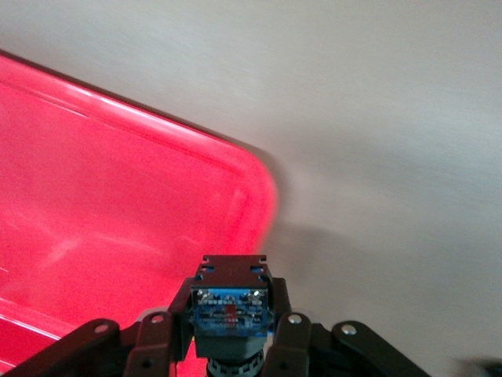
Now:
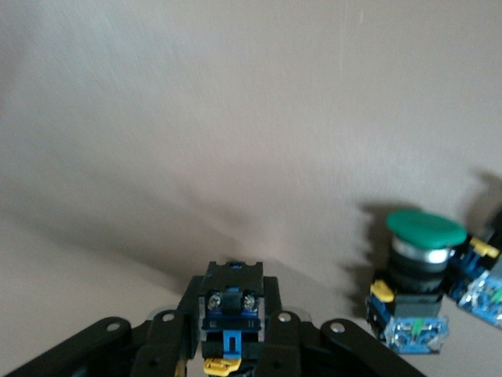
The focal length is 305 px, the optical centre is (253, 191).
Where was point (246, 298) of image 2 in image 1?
moved
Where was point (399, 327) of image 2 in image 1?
out of view
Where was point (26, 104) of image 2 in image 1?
[332, 250]
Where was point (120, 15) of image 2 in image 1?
[399, 183]
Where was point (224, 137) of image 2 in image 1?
[478, 249]
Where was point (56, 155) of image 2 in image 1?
[353, 277]
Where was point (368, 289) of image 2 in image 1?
out of view
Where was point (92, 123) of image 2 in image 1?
[379, 254]
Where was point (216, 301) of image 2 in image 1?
moved
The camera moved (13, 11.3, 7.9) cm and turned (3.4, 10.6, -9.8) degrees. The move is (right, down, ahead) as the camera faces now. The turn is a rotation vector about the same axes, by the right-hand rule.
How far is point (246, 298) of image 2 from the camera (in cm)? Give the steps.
Same point in image 1: it moved, so can't triangulate
Depth ≈ 13.7 cm
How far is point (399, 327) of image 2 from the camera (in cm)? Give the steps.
Same point in image 1: out of view, so can't triangulate
Depth ≈ 17.0 cm
